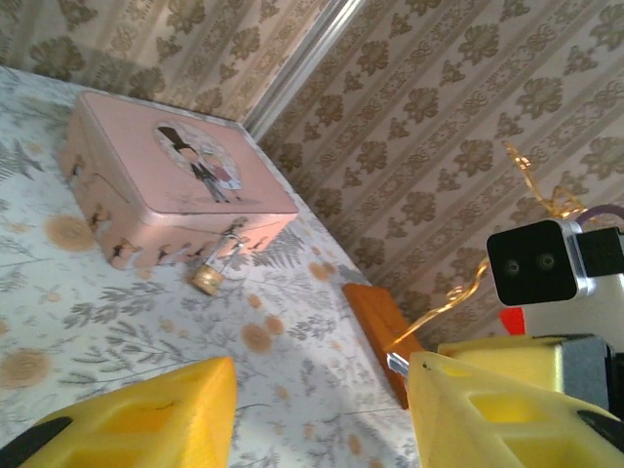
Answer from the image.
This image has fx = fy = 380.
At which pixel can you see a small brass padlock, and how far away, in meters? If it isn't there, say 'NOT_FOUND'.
208,278, 0.425 m
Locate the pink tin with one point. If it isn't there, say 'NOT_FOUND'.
166,185
